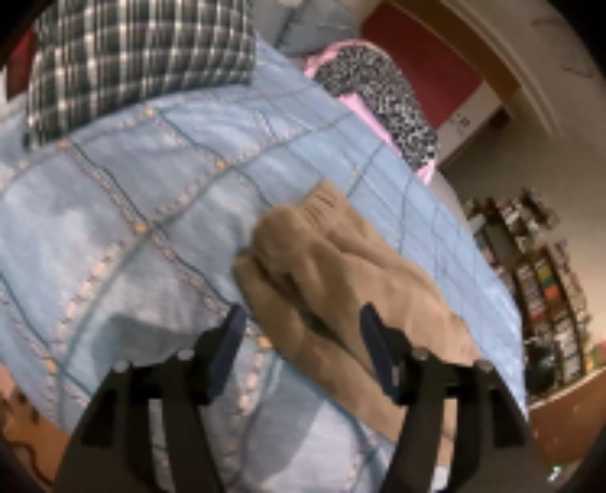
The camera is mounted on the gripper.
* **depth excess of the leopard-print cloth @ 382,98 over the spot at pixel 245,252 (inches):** 25.4
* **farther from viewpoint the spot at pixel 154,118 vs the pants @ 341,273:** spot at pixel 154,118
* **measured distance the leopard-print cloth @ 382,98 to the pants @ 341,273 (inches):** 40.9
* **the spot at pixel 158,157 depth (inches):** 7.5
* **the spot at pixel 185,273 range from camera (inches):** 6.1
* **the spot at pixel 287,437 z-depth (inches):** 5.0
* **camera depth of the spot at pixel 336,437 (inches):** 5.7
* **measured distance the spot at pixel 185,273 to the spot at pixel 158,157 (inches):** 5.1
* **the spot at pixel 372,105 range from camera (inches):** 33.6
